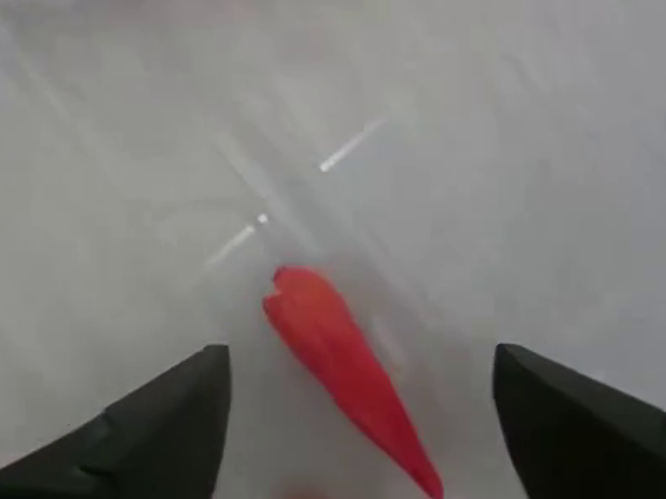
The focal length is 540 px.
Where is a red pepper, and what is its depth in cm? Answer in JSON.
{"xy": [307, 312], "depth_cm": 11.1}
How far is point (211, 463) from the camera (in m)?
0.093
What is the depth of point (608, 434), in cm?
7.1
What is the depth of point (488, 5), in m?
0.128
